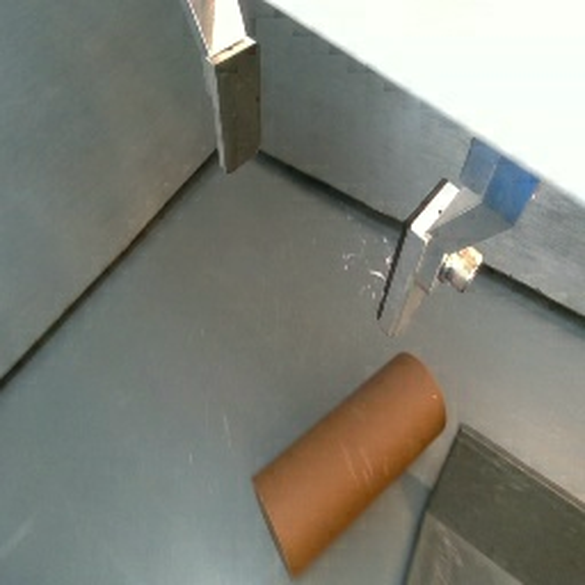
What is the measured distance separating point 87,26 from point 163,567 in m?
0.284

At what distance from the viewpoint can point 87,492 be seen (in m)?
0.201

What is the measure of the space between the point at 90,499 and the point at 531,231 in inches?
12.34

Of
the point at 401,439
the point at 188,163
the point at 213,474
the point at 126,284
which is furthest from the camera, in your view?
the point at 188,163

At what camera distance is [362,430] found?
6.94 inches

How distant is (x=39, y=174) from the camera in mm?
244

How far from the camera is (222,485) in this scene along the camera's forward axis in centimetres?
20.2

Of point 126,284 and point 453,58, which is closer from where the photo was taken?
point 453,58

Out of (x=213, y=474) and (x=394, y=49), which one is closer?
(x=394, y=49)

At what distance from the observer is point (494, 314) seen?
0.256 metres

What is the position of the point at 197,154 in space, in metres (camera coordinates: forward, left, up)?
(0.322, 0.079, 0.095)

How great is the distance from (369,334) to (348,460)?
0.301 feet

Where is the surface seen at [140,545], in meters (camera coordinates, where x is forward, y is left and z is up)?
(0.188, 0.077, -0.100)

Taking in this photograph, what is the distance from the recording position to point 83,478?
20.4cm

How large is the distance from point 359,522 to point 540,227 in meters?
0.198

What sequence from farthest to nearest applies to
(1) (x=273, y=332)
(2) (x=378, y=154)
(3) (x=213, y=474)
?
(2) (x=378, y=154), (1) (x=273, y=332), (3) (x=213, y=474)

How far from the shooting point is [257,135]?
14.0cm

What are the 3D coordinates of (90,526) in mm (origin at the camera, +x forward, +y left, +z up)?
(192, 106, -95)

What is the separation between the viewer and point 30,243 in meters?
0.239

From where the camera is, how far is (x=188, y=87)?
0.318 meters

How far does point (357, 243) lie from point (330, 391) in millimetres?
103

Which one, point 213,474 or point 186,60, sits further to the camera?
point 186,60
